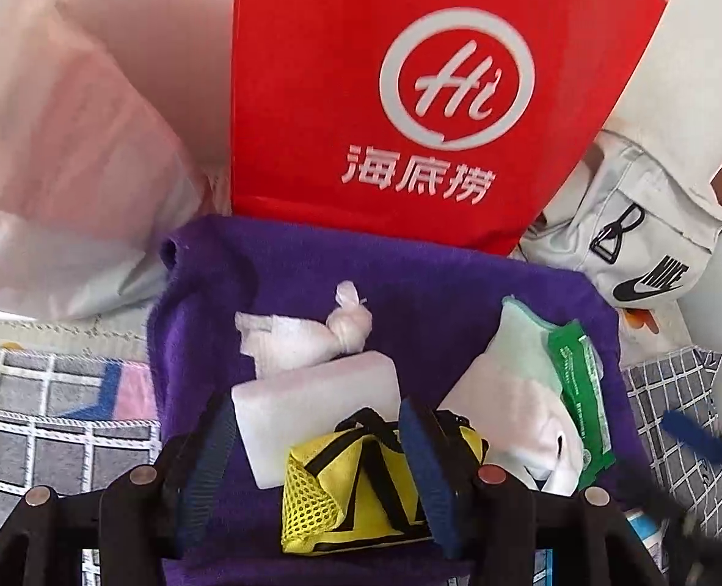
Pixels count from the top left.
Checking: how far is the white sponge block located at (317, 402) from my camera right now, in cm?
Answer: Roughly 16.6 cm from the viewpoint.
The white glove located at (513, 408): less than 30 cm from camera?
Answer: Yes.
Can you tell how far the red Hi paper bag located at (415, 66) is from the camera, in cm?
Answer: Looks like 15.7 cm.
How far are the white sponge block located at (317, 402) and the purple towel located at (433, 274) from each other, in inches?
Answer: They're about 5.4 in apart.
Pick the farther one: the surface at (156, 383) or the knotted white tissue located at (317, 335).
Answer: The knotted white tissue located at (317, 335), I'd say.
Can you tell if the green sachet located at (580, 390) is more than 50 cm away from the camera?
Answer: No.
